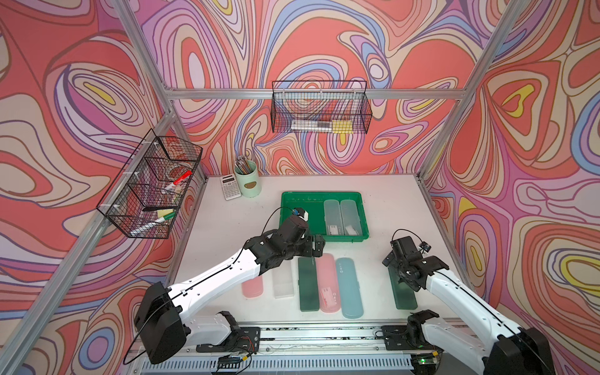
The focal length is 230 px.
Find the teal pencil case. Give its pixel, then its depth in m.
(351, 301), 0.822 m
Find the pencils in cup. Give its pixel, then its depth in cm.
(241, 163), 103.9 cm
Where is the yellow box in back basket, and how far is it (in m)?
(346, 127), 0.938 m
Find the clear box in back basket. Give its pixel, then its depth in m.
(308, 126), 0.835 m
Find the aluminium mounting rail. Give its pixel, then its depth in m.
(353, 338), 0.763 m
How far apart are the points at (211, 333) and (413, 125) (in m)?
1.107
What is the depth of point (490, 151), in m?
0.814
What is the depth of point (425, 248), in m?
0.753
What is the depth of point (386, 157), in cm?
119.1
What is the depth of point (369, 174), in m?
1.269
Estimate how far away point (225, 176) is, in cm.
121.8
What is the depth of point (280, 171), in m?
1.251
